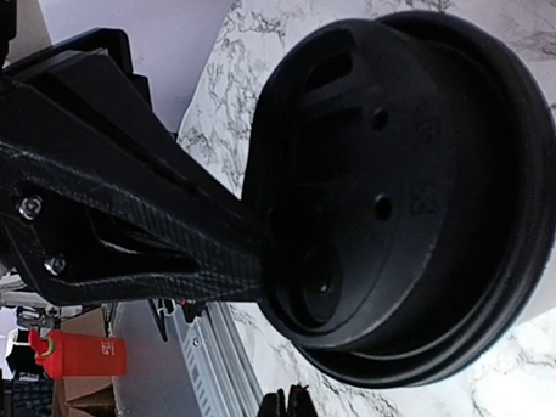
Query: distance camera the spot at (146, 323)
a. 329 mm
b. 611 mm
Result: b.
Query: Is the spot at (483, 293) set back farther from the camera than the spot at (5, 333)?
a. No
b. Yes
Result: a.
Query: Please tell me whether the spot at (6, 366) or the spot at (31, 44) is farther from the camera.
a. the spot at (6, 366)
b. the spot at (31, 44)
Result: a.
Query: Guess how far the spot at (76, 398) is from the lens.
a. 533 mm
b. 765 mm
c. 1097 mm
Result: b.
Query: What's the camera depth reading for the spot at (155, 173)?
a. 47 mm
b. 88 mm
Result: b.
